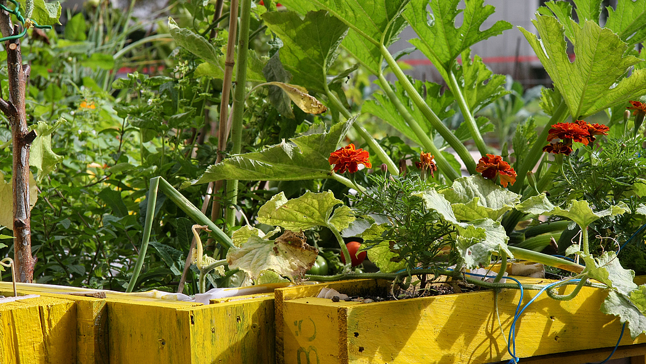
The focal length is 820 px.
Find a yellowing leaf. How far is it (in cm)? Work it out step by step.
Position in the image: (301, 97)
Opposite edges: (267, 82), (324, 111)
Span in the image = √((324 − 267)² + (111 − 82)²) = 64 px
Real span ≈ 10.4 cm
Distance = focal length × real span ÷ span in the image = 820 × 10.4 ÷ 64 = 133.2 cm
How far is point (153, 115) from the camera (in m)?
1.50
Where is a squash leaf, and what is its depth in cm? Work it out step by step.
Position in the image: (307, 44)
Opposite edges: (291, 11), (324, 91)
Span in the image = √((324 − 291)² + (91 − 11)²) = 87 px
Real span ≈ 15.5 cm
Distance = focal length × real span ÷ span in the image = 820 × 15.5 ÷ 87 = 146.1 cm
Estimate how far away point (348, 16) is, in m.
1.41
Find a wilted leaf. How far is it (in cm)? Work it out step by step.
Position in the image: (306, 211)
Opposite edges: (258, 211), (351, 213)
Span in the image = √((351 − 258)² + (213 − 211)²) = 93 px
Real span ≈ 12.8 cm
Distance = focal length × real span ÷ span in the image = 820 × 12.8 ÷ 93 = 112.9 cm
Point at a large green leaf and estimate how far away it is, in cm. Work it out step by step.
Position in the image: (282, 159)
Opposite edges: (190, 182), (353, 120)
Span in the image = √((353 − 190)² + (182 − 120)²) = 174 px
Real span ≈ 26.4 cm
Distance = focal length × real span ÷ span in the image = 820 × 26.4 ÷ 174 = 124.4 cm
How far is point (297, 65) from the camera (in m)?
1.50
